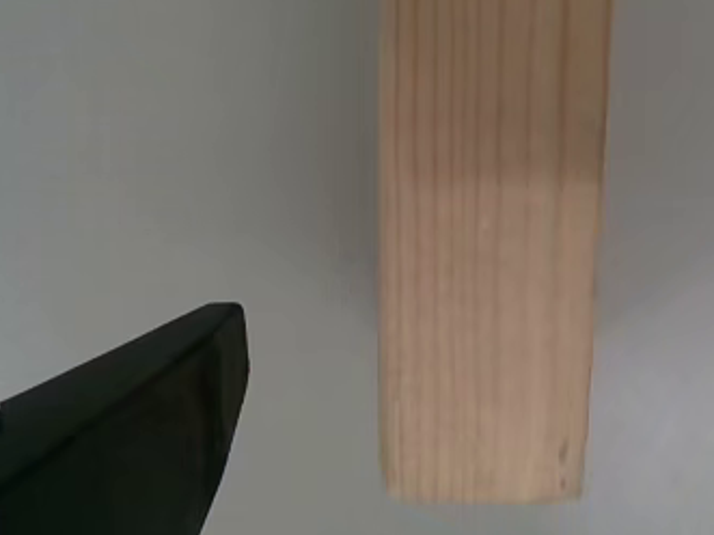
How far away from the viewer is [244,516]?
0.747ft

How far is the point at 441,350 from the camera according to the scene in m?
0.138

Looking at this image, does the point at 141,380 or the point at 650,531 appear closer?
the point at 141,380

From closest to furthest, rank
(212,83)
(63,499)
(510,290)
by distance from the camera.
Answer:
(63,499) → (510,290) → (212,83)

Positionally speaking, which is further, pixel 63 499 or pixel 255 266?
pixel 255 266

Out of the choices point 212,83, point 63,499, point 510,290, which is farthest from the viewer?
point 212,83

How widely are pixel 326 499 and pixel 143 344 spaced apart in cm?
13.8

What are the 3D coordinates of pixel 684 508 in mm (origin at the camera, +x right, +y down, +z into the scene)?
(82, 60, 207)

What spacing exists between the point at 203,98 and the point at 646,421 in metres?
0.131

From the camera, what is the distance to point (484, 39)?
122mm

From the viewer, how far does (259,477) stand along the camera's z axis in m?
0.224

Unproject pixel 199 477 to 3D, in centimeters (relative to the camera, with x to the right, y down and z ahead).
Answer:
(-1.7, 2.3, 9.8)

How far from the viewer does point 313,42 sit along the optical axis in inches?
7.52

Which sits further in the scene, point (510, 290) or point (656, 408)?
point (656, 408)

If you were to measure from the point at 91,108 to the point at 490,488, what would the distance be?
0.419ft

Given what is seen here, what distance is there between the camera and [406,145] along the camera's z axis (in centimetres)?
12.8

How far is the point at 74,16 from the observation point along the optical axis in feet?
0.650

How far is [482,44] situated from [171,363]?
2.55 inches

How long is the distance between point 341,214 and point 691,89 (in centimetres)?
8.5

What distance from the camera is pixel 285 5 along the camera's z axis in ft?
0.622

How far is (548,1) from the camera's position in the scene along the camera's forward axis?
119mm

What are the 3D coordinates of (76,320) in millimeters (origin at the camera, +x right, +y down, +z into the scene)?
(-68, 13, 221)

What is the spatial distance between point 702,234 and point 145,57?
13.4 cm
